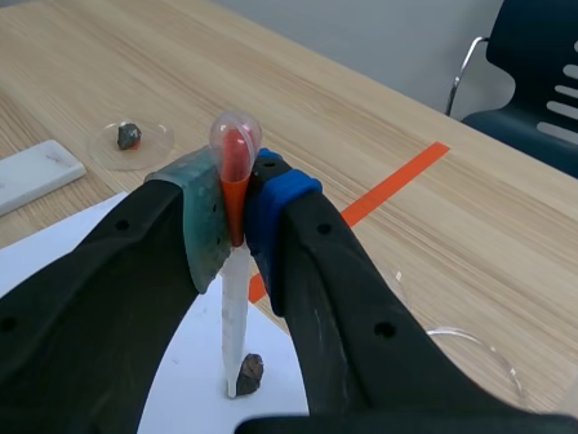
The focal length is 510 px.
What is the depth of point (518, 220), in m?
0.511
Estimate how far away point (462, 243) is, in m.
0.479
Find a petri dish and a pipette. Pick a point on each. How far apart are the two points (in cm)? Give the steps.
Petri dish: pixel (152, 153), depth ≈ 54.6 cm
Pipette: pixel (235, 131), depth ≈ 9.8 cm
Gap in the image plane ≈ 13.3 cm
Depth gap = 54.6 - 9.8 = 44.8 cm
Total distance = √(gap in the image plane² + depth gap²) = √(13.3² + 44.8²) = 46.7 cm
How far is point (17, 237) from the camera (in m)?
0.437
